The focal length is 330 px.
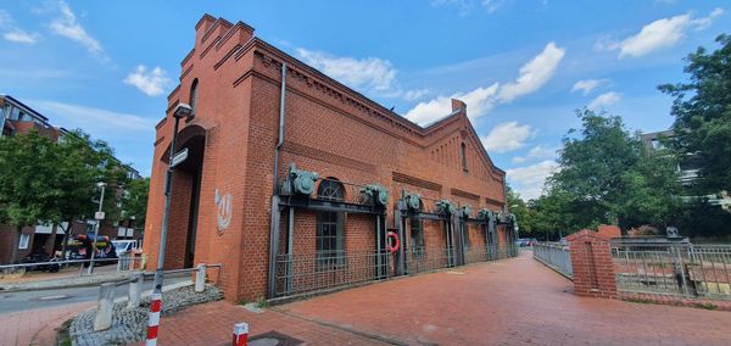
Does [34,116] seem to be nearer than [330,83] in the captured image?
No

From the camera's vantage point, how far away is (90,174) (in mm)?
19656

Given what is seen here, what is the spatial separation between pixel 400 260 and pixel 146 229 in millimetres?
10880

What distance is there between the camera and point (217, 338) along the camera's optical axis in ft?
17.7

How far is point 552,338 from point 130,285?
8069 millimetres

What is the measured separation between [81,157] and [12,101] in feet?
48.1

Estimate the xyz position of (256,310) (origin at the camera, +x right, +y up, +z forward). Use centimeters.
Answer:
(-242, -304, 729)

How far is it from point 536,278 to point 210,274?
10.5 m

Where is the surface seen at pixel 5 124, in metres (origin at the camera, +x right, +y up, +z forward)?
(-28.09, 3.76, 25.69)

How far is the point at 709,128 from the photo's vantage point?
1988 centimetres

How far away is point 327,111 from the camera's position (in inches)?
445

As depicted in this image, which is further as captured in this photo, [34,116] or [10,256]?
[34,116]

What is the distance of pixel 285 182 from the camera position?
904 centimetres

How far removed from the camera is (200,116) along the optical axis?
452 inches

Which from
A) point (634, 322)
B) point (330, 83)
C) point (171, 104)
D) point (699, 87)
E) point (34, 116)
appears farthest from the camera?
point (34, 116)

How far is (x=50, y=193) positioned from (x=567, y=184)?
113 ft

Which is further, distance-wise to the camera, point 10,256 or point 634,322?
point 10,256

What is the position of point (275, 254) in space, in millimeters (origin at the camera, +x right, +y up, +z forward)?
(-2282, -2065, 8391)

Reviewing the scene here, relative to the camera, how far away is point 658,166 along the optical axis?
77.0 feet

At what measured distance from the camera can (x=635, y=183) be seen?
22609mm

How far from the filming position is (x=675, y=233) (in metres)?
20.5

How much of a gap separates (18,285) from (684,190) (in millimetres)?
36638

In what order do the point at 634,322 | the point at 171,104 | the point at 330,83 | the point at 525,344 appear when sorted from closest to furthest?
the point at 525,344, the point at 634,322, the point at 330,83, the point at 171,104
